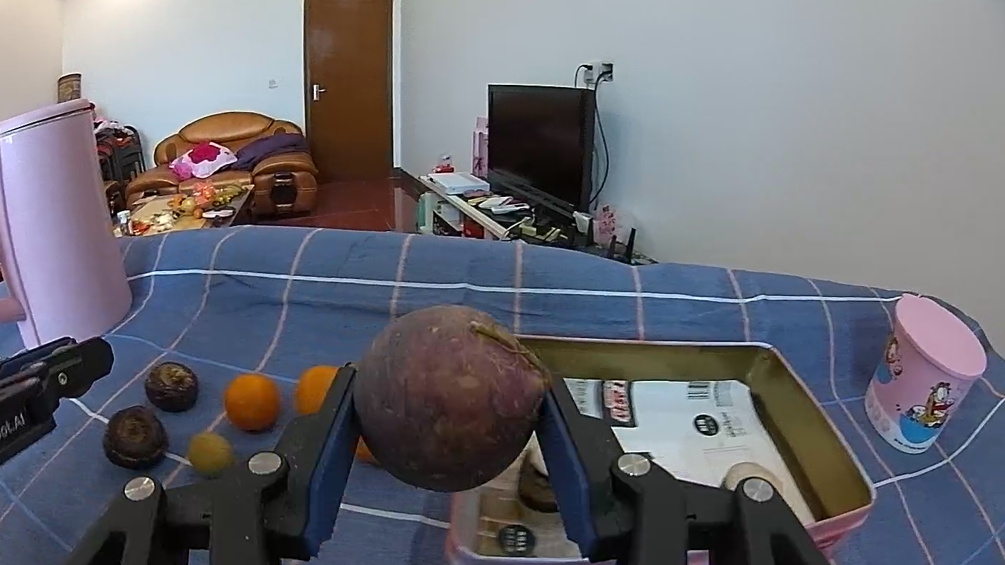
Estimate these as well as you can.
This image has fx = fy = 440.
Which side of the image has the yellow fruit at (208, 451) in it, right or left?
left
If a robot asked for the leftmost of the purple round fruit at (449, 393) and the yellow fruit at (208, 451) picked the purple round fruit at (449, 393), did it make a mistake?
yes
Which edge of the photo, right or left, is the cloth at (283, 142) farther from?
right
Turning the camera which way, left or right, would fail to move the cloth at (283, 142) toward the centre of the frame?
right
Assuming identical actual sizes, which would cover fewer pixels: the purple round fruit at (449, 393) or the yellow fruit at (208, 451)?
the yellow fruit
